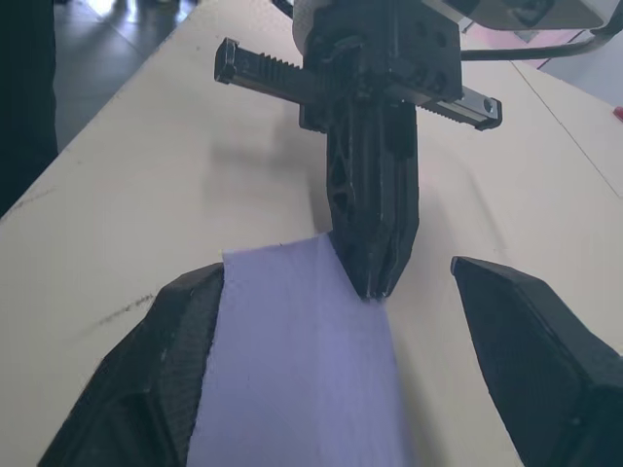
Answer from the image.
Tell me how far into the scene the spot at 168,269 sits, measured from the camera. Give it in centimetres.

The camera is 11.6 centimetres from the spot at 168,269.

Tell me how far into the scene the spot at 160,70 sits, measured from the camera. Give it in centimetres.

The camera is 18.0 centimetres from the spot at 160,70.

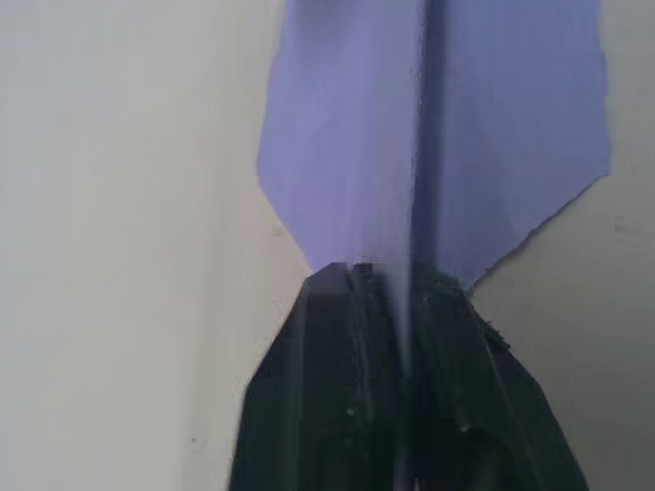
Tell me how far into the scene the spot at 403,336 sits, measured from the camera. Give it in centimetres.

The camera is 6.9 centimetres from the spot at 403,336.

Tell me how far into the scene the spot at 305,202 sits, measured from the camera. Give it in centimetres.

The camera is 12.3 centimetres from the spot at 305,202.

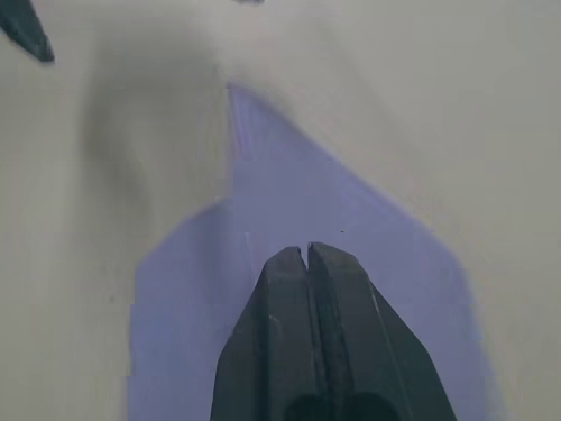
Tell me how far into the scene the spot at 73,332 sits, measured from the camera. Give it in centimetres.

The camera is 12.4 centimetres from the spot at 73,332.

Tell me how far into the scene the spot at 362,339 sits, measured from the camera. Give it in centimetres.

The camera is 6.5 centimetres from the spot at 362,339.

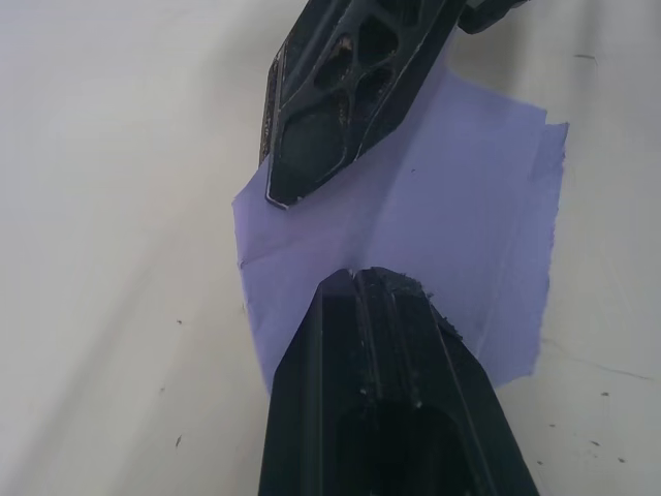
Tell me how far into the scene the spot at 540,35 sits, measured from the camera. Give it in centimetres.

The camera is 14.0 centimetres from the spot at 540,35.

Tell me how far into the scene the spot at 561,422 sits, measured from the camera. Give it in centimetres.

The camera is 8.4 centimetres from the spot at 561,422.

